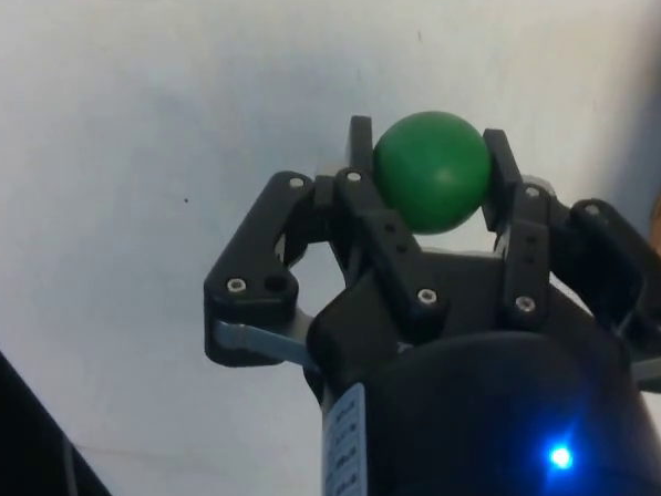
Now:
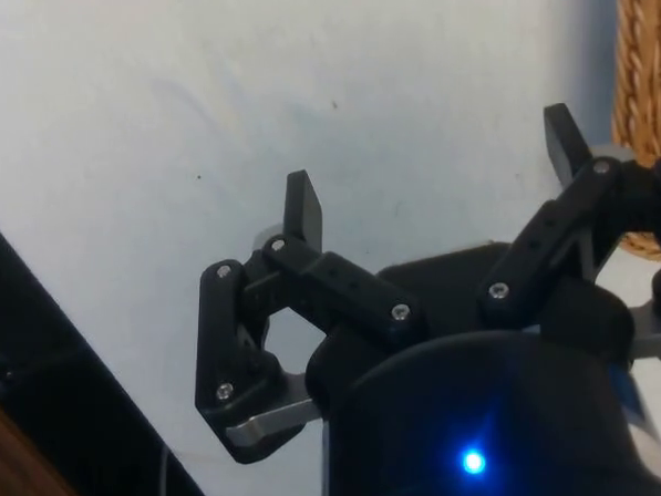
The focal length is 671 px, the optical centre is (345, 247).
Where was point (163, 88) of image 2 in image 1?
[165, 102]
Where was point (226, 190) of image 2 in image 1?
[216, 217]
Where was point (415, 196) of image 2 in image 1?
[425, 242]
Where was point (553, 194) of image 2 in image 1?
hidden
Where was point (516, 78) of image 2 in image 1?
[560, 144]
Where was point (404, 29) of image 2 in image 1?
[460, 81]
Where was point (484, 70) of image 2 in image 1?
[530, 132]
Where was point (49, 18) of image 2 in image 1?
[30, 2]
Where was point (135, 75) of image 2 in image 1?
[132, 84]
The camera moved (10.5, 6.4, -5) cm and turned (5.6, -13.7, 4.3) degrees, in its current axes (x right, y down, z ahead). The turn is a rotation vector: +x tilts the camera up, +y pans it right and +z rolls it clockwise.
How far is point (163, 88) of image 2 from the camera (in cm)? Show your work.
In image 1: (165, 102)
Lens distortion: small
Corrected for the turn = (165, 102) rotated by (-5.6, 13.7, -4.3) degrees = (324, 181)
Disparity in x = 324 − 163 = 161 px
Pixels from centre = 324 − 345 = -21 px
Depth = (focal length × move right − pixels from centre × move ahead) / disparity = (671 × 10.5 − (-21) × (-5)) / 161 = (7045.5 − 105) / 161 = 6940.5 / 161 = 43.1 cm
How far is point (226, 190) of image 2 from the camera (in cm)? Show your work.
In image 1: (216, 217)
Lens distortion: small
Corrected for the turn = (216, 217) rotated by (-5.6, 13.7, -4.3) degrees = (379, 286)
Disparity in x = 379 − 226 = 153 px
Pixels from centre = 379 − 345 = 34 px
Depth = (focal length × move right − pixels from centre × move ahead) / disparity = (671 × 10.5 − 34 × (-5)) / 153 = (7045.5 − (-170)) / 153 = 7215.5 / 153 = 47.2 cm
